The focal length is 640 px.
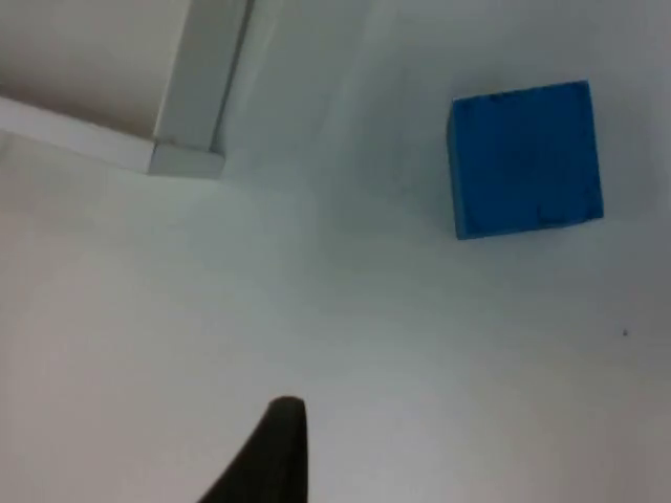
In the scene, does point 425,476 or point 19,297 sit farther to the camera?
point 19,297

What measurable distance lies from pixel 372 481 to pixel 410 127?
16.0 centimetres

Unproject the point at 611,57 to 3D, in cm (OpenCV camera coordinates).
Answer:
(12.1, -9.3, 28.1)

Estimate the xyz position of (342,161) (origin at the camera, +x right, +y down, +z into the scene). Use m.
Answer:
(0.004, -0.050, 0.294)

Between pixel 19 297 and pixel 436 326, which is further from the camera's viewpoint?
pixel 19 297

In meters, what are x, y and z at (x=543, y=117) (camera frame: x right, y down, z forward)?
(0.076, -0.056, 0.235)

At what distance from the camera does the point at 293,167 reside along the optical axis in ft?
0.972

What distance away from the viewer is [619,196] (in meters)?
0.278

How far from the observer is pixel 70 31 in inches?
12.32

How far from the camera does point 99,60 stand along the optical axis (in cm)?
31.0

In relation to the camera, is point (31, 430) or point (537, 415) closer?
point (537, 415)

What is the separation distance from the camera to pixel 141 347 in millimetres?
301

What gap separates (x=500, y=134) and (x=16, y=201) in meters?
0.228

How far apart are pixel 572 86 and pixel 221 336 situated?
0.181 meters

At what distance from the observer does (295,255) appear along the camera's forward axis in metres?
0.294

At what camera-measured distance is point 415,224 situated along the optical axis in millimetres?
288

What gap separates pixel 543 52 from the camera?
0.935ft

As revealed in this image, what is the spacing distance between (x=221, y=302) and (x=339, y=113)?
0.338 ft

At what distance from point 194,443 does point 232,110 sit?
0.513 feet

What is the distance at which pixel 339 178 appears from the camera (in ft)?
0.962
